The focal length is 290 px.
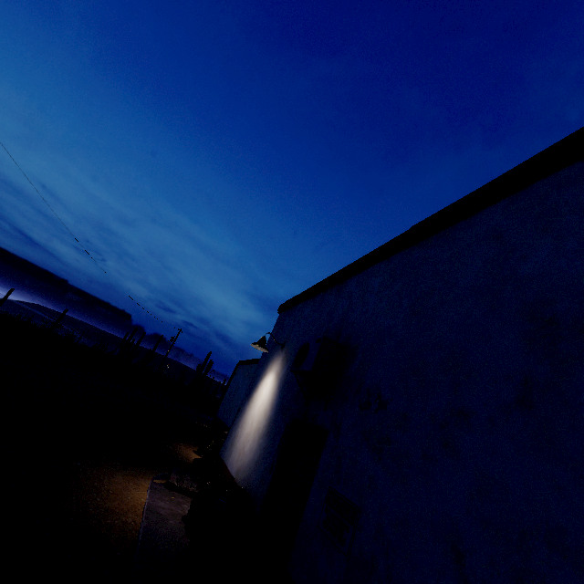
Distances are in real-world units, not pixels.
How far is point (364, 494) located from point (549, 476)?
60.8 inches

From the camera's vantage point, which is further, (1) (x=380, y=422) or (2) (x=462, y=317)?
(1) (x=380, y=422)

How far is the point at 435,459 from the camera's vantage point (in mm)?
2221

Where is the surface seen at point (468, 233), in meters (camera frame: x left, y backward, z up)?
(-1.89, -3.13, 0.63)

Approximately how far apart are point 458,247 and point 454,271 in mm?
316

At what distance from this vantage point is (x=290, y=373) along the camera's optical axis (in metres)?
5.70

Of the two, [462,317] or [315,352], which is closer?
[462,317]

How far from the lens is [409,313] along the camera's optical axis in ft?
11.0

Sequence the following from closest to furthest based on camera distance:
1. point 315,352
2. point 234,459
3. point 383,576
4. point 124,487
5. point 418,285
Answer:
1. point 383,576
2. point 418,285
3. point 315,352
4. point 124,487
5. point 234,459

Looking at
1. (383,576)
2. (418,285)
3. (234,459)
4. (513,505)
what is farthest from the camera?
(234,459)

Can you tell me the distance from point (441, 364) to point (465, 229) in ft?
5.14

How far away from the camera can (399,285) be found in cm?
383

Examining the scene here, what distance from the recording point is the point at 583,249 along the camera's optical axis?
201 centimetres

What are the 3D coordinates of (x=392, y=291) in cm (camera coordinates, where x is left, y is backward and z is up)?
(-134, -389, 1)

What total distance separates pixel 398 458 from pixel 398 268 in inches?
94.4

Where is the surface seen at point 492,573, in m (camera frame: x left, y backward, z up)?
(-1.11, -1.61, -1.55)

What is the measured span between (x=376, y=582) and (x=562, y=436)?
170 cm

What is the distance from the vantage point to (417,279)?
139 inches

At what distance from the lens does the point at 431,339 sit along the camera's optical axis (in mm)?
2859

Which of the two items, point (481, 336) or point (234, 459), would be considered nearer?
point (481, 336)

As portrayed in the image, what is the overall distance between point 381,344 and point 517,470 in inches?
73.5

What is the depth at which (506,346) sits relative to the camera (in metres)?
2.16

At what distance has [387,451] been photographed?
2670 mm
